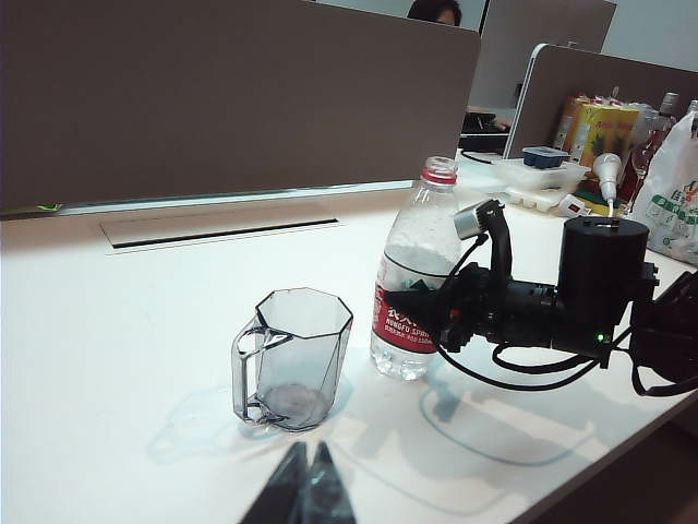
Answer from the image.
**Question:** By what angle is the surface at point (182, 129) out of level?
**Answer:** 84 degrees.

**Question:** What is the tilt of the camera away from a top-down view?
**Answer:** 65 degrees.

